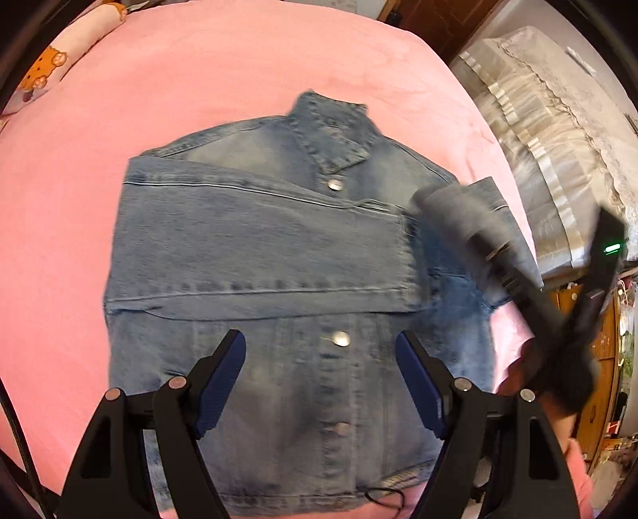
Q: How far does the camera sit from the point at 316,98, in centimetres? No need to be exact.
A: 35 centimetres
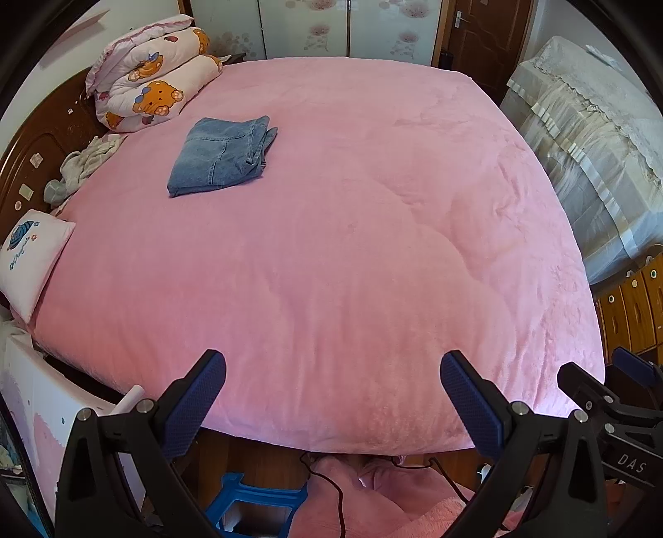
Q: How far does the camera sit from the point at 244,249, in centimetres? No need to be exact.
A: 45 centimetres
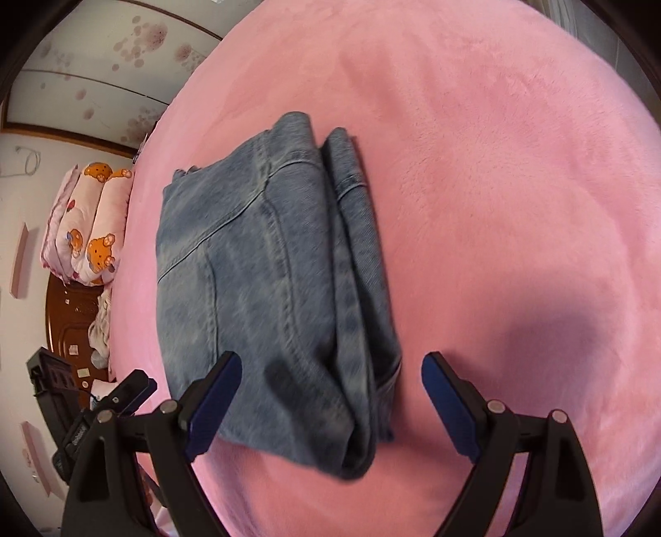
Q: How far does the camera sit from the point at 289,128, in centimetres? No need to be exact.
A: 15 centimetres
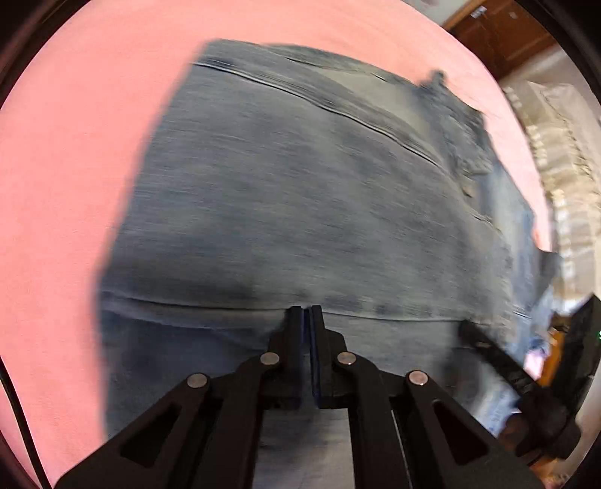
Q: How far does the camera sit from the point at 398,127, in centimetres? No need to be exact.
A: 15 centimetres
